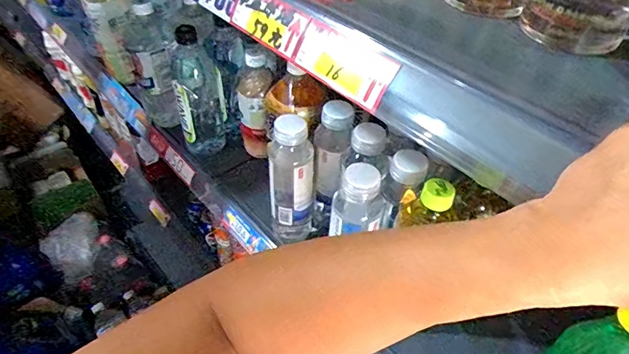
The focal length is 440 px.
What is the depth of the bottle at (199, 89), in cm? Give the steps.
Edges: (185, 24), (211, 155)
True span ≈ 21.9 cm
Apparent span = √((211 − 185)² + (155 − 24)²) = 134 px
Distance from the camera = focal length × true span ÷ apparent span = 440 × 21.9 ÷ 134 = 71.9 cm
